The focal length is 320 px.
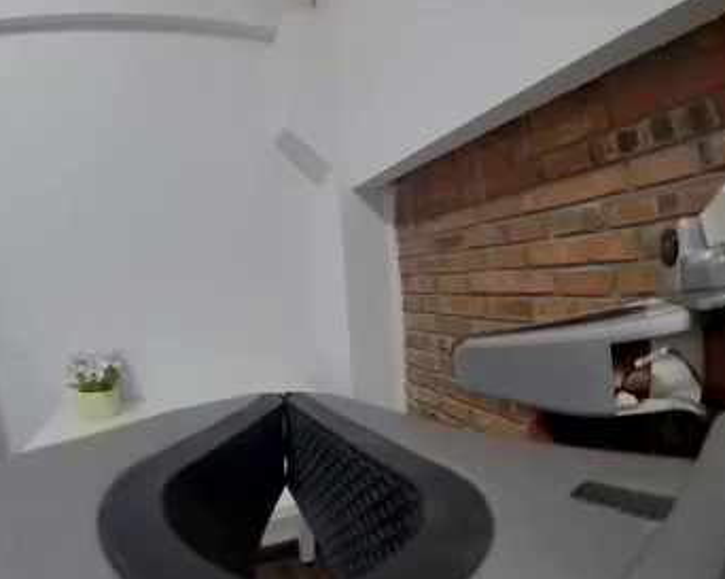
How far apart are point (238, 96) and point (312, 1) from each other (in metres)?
0.672

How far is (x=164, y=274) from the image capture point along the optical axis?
0.929 metres

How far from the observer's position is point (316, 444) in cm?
9.2

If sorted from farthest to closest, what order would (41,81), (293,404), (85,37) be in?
1. (85,37)
2. (41,81)
3. (293,404)

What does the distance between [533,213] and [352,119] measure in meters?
0.664

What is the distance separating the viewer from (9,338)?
665mm

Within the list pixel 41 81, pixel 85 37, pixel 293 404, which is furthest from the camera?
pixel 85 37

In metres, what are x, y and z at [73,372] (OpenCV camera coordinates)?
(-0.808, 0.283, 0.694)

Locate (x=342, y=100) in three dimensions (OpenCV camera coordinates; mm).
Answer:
(-51, -694, 1057)

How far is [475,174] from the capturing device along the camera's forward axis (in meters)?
0.831

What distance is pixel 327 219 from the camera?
1151 mm

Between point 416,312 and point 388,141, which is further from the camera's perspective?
point 416,312

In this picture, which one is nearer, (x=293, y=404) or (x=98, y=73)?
(x=293, y=404)

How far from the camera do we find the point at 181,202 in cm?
94.8

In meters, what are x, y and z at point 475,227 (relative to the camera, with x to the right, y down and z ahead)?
(0.309, -0.158, 0.859)

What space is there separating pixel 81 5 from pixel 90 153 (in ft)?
2.253

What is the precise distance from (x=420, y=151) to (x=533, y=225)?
1.082ft

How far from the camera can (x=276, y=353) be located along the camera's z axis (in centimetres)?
112.6

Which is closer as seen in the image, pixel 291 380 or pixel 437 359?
pixel 437 359

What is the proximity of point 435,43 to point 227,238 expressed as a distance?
87.8cm

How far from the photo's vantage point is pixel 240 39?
103.0 cm

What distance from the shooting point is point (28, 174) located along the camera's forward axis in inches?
26.16

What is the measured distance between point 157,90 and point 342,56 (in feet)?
2.393
